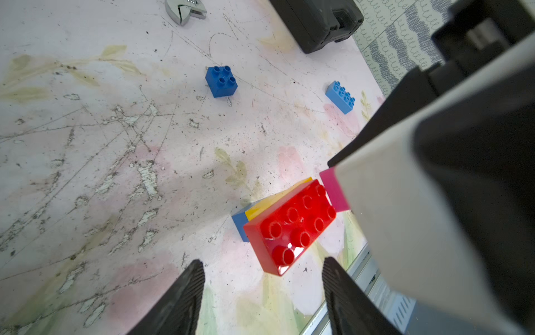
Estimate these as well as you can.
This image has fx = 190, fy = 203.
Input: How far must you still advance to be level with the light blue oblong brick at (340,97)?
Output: Roughly 34.7 cm
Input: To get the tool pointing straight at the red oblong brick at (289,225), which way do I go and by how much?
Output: Right: 1.6 cm, then up: 0.1 cm
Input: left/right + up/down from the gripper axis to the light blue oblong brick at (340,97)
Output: Right: 16.2 cm, then up: 2.6 cm
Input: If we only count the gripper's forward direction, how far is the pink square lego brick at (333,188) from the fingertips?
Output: Roughly 5.6 cm
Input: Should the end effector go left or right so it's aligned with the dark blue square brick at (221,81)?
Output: Left
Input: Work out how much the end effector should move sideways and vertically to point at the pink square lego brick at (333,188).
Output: Right: 5.3 cm, then up: 0.8 cm
